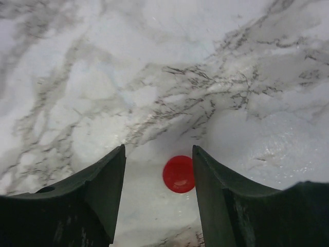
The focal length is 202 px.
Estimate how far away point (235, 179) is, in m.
0.083
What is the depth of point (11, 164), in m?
0.227
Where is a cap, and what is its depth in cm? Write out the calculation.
Pixel: (178, 174)
Endpoints: (176, 156), (179, 193)
Size in pixels = √((179 - 176)² + (193 - 156)²) = 37 px
True size ≈ 3.3 cm
Distance from the camera = focal length × true size / size in pixels = 202 × 3.3 / 37 = 18.0 cm
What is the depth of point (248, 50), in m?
0.162
